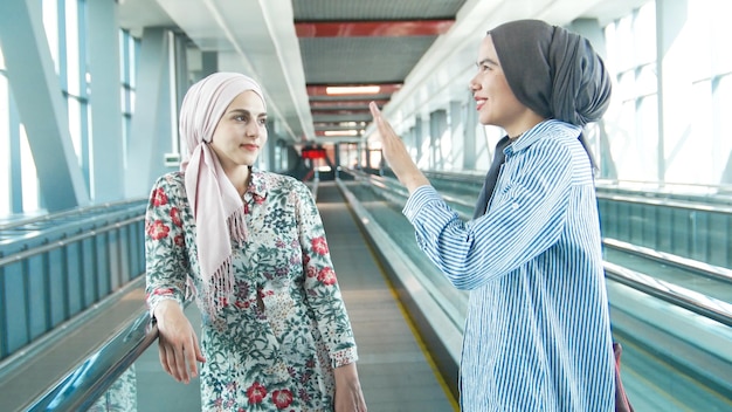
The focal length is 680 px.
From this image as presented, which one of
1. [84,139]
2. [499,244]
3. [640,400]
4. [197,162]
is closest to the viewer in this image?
[499,244]

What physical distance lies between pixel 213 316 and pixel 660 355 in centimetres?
225

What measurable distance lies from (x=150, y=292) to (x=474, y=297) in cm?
92

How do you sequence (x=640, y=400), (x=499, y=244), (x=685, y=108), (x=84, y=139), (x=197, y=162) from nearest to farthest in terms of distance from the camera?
(x=499, y=244) → (x=197, y=162) → (x=640, y=400) → (x=685, y=108) → (x=84, y=139)

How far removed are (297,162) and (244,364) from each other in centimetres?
7382

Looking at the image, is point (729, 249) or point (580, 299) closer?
point (580, 299)

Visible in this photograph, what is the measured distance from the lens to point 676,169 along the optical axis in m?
13.4

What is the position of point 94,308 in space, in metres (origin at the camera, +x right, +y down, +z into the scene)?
(-3.26, 1.23, 8.15)

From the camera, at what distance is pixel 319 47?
19469 millimetres

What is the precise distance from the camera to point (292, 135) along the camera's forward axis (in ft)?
189

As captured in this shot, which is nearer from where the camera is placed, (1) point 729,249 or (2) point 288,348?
(2) point 288,348

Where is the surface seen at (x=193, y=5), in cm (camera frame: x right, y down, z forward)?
(-320, -372, 1262)

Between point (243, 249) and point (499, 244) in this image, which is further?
point (243, 249)

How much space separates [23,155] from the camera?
44.8 ft

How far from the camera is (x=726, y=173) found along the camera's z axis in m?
11.9

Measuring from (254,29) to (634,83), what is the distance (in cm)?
982

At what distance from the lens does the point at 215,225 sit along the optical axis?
6.30ft

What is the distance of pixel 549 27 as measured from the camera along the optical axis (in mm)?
1636

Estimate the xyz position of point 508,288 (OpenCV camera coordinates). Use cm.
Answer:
(33, 19, 159)

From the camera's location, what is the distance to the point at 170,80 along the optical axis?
16500 millimetres

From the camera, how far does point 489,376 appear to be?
1633 mm

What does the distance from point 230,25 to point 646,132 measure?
10918 mm

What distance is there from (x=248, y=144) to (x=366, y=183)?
1572 centimetres
